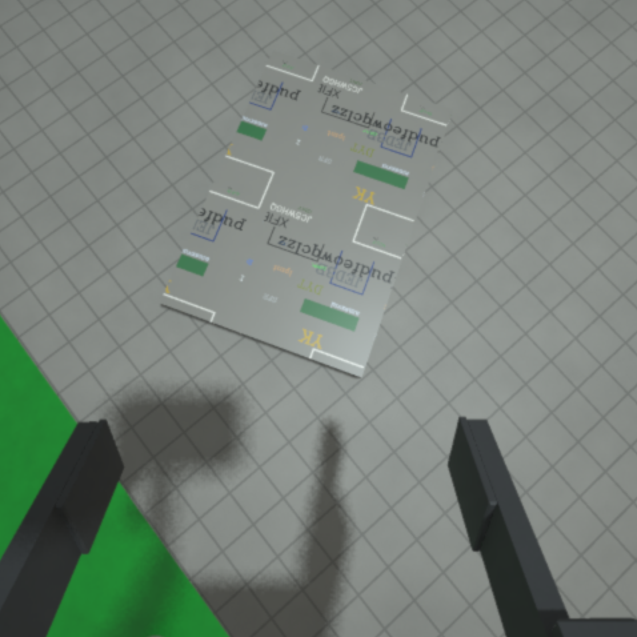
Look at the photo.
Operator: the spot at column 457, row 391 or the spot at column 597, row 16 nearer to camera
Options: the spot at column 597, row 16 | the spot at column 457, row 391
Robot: the spot at column 457, row 391
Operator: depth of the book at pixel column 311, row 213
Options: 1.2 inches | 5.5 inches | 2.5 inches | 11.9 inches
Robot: 11.9 inches
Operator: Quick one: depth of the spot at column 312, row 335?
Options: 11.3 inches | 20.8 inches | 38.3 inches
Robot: 11.3 inches
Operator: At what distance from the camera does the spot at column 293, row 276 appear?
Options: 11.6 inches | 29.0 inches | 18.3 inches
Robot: 11.6 inches
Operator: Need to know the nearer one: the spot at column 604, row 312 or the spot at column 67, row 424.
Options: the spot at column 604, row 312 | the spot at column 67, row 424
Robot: the spot at column 604, row 312
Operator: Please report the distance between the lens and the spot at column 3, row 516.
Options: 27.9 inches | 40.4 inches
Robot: 40.4 inches
